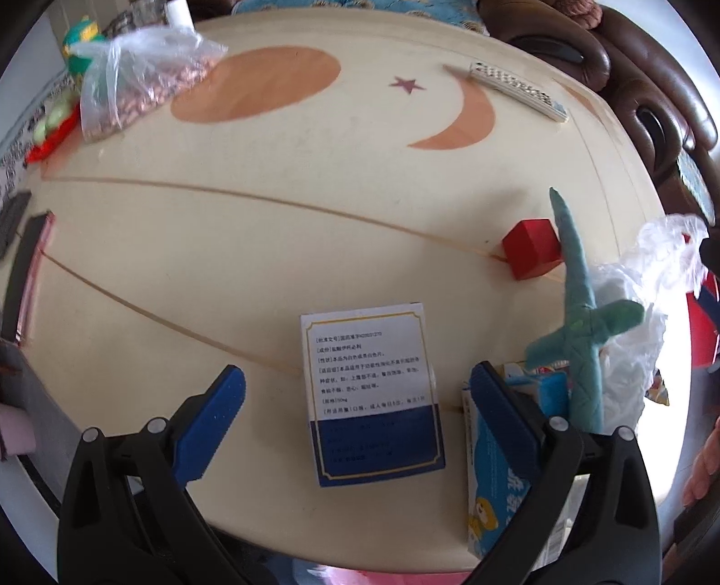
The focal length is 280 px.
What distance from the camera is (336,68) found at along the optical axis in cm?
23.8

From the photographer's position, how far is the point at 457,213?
0.179 m

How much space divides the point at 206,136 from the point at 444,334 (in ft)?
0.829

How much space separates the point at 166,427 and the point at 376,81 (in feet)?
1.051

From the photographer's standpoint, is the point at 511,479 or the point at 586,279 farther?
the point at 586,279

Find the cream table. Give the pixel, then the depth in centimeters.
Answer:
[251, 251], 16.2 centimeters

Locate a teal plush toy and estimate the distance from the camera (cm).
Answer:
[582, 324], 9.1 cm

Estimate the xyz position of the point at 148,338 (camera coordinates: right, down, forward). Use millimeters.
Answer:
(-136, 30, 140)

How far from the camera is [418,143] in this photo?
0.200 metres

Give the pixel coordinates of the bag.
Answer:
[650,287]

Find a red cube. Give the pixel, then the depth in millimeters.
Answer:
[532,253], 143 millimeters

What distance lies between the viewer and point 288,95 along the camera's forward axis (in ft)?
0.711

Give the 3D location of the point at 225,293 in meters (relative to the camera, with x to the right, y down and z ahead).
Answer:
(-0.080, 0.001, 0.153)

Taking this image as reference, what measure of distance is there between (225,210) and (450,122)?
0.207 m

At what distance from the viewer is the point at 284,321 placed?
150 mm

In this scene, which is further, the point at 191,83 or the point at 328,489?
the point at 191,83

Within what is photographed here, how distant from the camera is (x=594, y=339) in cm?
8.2

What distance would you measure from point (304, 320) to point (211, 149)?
0.177m

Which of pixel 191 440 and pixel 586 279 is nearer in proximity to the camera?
pixel 191 440

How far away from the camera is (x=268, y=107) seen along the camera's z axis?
21.0cm

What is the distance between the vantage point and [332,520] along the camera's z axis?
0.379 feet

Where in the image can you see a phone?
[32,265]
